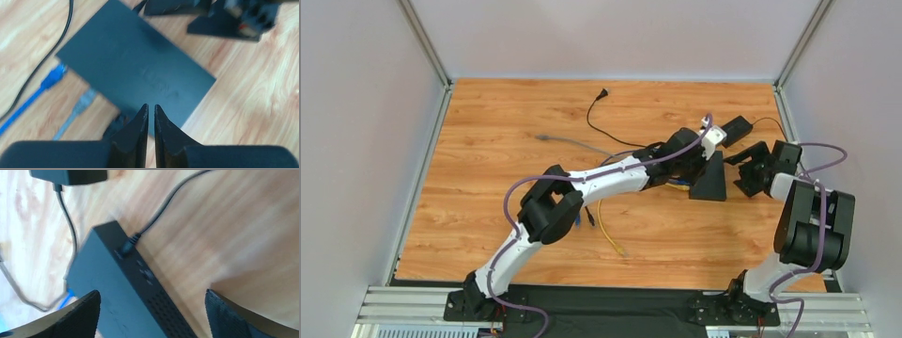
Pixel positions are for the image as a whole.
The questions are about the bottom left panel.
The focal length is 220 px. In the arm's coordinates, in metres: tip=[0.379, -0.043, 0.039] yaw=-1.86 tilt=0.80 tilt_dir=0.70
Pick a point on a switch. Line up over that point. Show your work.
Switch: at (130, 330)
Going straight down, the gripper lands at: (175, 283)
Gap right in the picture ≈ -0.028 m
Gap up in the picture ≈ -0.048 m
Picture right, in the arm's axes = (cos(yaw), sin(yaw)) = (cos(-1.86), sin(-1.86)) = (-0.285, -0.958)
Picture up, in the arm's axes = (-sin(yaw), cos(yaw)) = (0.958, -0.285)
Move = gap right · picture right + gap up · picture up = -0.028 · (-0.285, -0.958) + (-0.048) · (0.958, -0.285) = (-0.038, 0.041) m
Goal = tip + move = (0.379, -0.043) + (-0.038, 0.041) = (0.341, -0.002) m
Length of the move = √((-0.038)² + 0.041²) = 0.056 m
Lined up already (within 0.02 m)? 0.056 ≥ 0.02, so no
